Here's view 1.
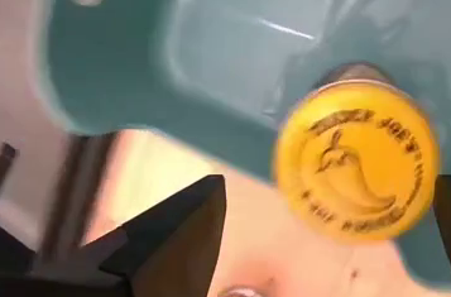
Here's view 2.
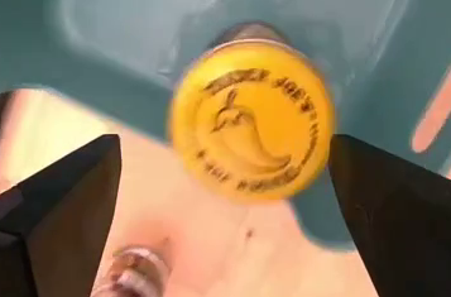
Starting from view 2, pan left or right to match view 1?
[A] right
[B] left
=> B
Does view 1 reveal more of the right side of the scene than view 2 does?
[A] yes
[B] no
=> B
